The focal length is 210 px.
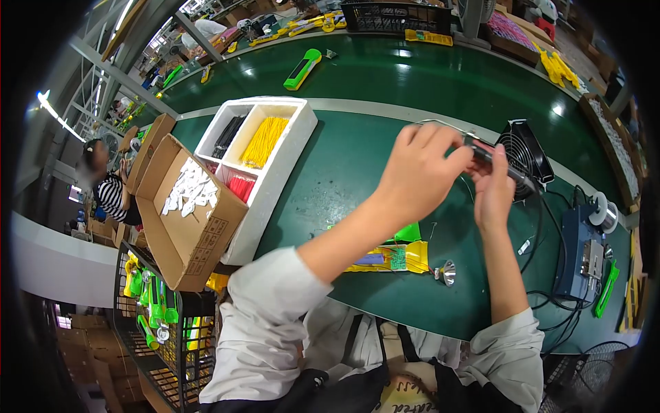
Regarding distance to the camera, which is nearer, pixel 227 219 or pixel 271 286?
pixel 271 286

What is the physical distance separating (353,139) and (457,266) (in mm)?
326

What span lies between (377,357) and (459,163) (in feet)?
1.24

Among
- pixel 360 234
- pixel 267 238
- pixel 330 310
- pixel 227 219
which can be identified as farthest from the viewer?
pixel 330 310

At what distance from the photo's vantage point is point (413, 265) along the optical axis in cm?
32.1

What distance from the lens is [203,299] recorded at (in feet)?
1.30

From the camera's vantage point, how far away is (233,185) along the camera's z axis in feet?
1.29

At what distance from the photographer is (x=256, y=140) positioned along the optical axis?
455 mm

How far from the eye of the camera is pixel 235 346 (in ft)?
0.64

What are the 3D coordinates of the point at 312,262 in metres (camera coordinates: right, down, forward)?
(-0.025, 0.044, 0.234)

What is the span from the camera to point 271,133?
446mm

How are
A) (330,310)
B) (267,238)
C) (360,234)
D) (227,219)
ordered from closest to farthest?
1. (360,234)
2. (227,219)
3. (267,238)
4. (330,310)

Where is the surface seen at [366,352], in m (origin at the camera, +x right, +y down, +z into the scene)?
(0.067, 0.268, 0.371)

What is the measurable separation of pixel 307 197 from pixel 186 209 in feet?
0.98

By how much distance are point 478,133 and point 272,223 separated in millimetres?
463

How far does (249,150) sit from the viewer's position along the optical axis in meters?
0.46

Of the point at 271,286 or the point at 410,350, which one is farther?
the point at 410,350

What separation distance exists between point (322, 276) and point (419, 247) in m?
0.19

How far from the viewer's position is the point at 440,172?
179mm

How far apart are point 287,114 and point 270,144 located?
0.294ft

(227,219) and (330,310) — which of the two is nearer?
(227,219)

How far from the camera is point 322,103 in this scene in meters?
0.46

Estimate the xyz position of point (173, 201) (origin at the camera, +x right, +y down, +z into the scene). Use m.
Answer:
(-0.435, -0.056, 0.444)
